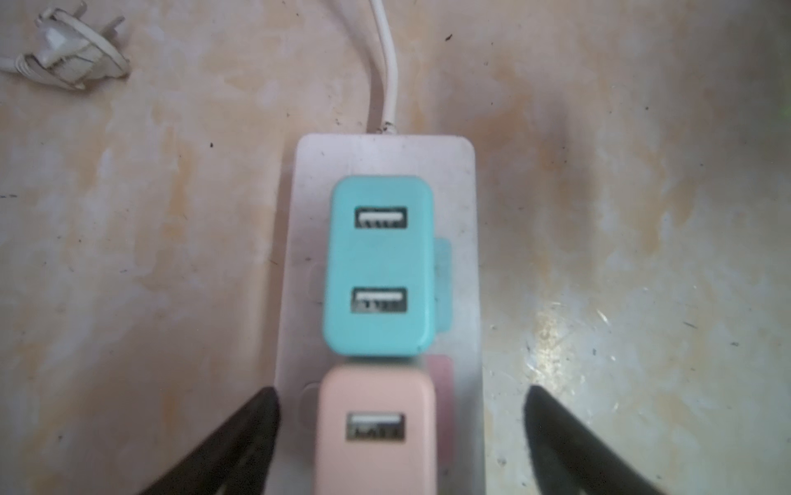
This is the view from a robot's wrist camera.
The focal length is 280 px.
**Question:** Would the lens need a shorter focus distance for the white power strip than for the teal plug?
**Answer:** no

**Question:** If you spun the picture half a turn, which of the white power strip or the teal plug would sit higher in the frame?
**Answer:** the teal plug

